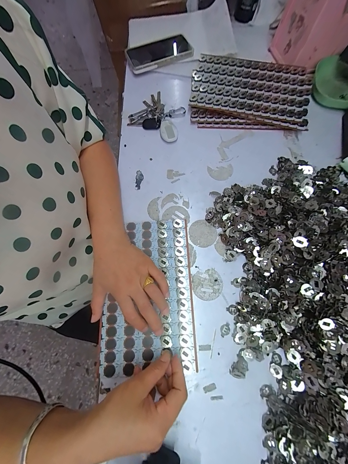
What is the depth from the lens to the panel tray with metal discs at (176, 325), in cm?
30.7
